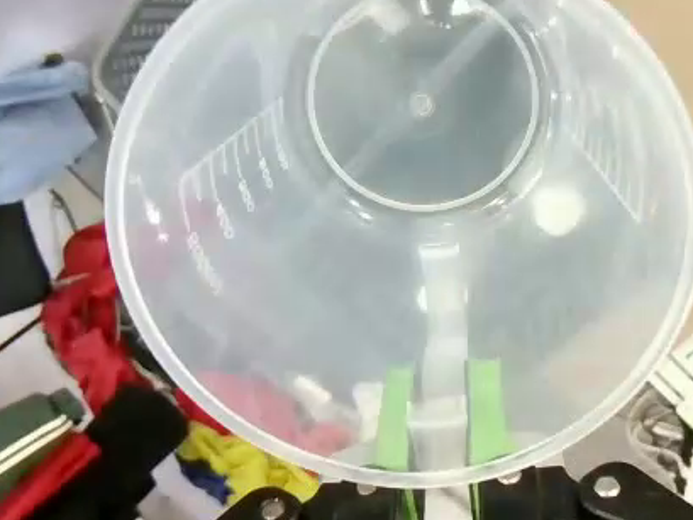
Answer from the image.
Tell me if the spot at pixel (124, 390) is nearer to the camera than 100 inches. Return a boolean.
true
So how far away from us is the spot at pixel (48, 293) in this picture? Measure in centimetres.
The spot at pixel (48, 293) has a depth from the camera of 147.6 centimetres.
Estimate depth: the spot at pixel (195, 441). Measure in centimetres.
Measured from the camera, the spot at pixel (195, 441) is 168.6 centimetres away.
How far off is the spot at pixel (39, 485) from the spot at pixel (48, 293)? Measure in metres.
The direct distance between the spot at pixel (48, 293) and the spot at pixel (39, 485) works out to 0.550 metres.
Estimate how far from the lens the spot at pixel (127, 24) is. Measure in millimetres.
The spot at pixel (127, 24) appears at a camera distance of 456 millimetres.
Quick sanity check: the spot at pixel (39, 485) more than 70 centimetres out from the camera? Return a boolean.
true
